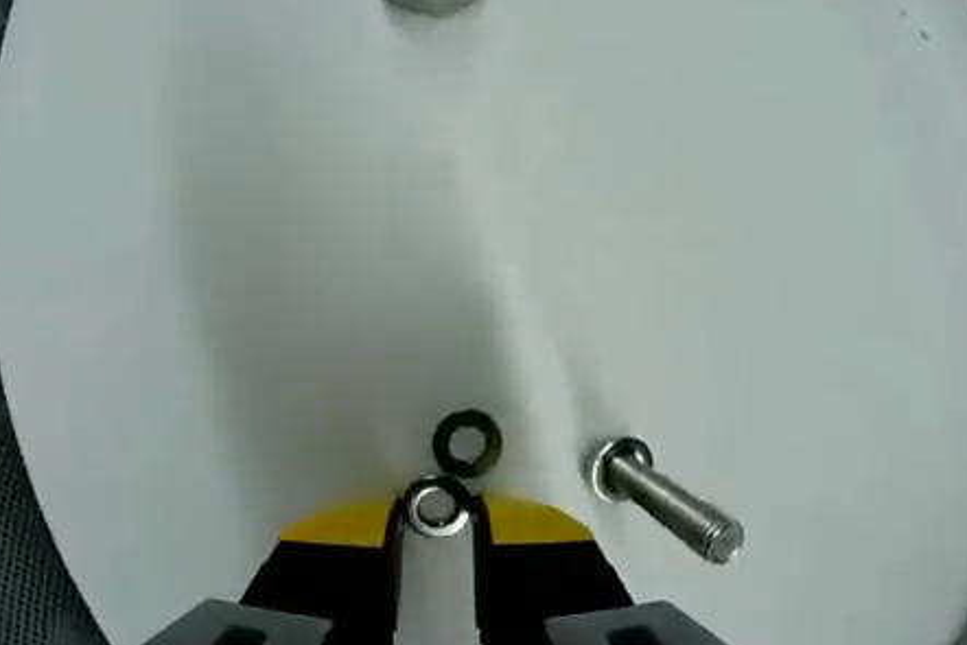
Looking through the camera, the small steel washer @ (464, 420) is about 0.124 metres away.
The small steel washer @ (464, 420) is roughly 0.020 metres across.
